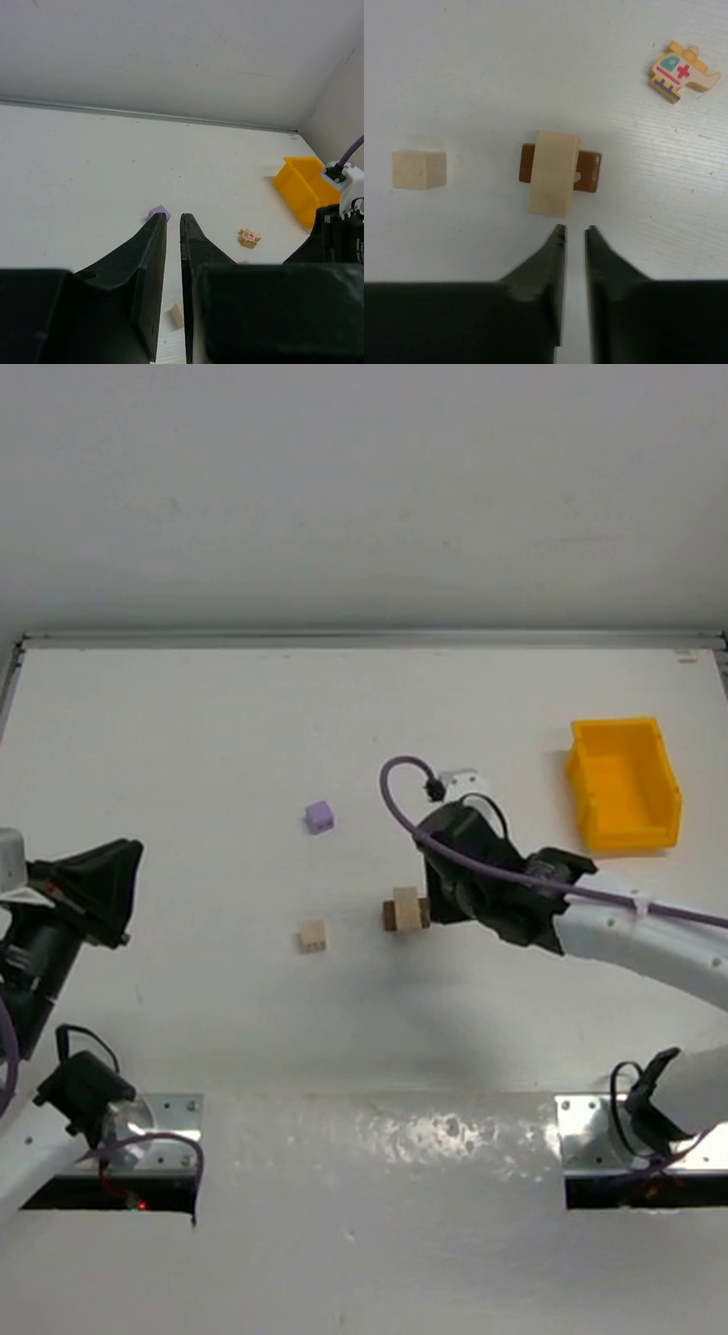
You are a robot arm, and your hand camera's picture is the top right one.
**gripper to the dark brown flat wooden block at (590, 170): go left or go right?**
right

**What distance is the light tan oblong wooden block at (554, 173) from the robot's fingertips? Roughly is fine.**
~3 inches

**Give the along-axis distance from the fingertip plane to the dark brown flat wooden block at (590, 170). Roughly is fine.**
~3 inches

